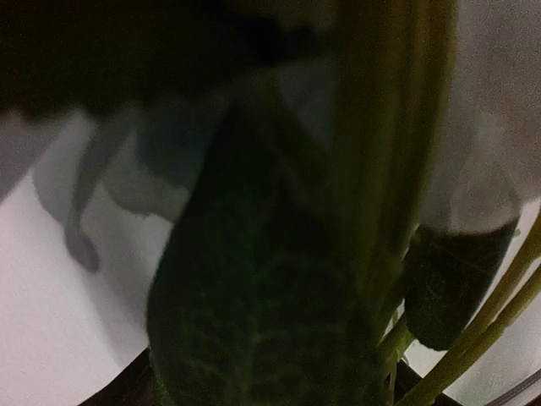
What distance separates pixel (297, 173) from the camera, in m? Estimated at 0.067 metres.
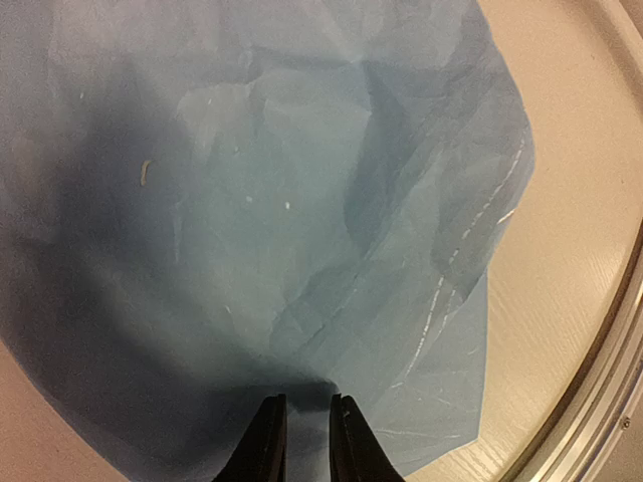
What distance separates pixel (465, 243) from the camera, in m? Estimated at 0.141 metres.
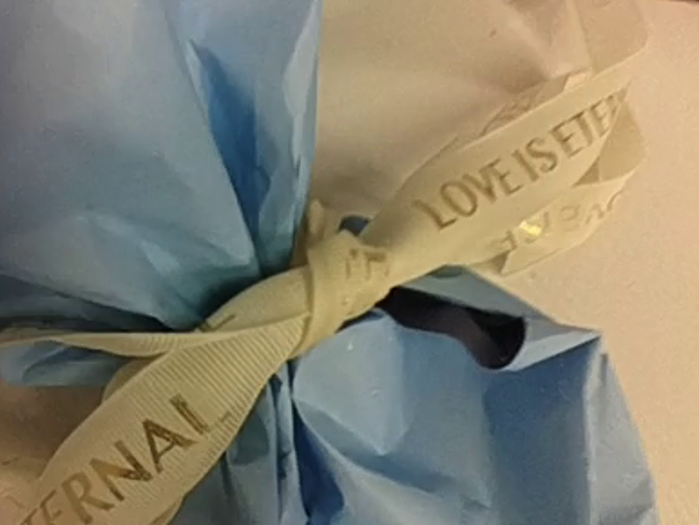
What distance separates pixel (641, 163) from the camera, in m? Estimated at 0.227 metres.
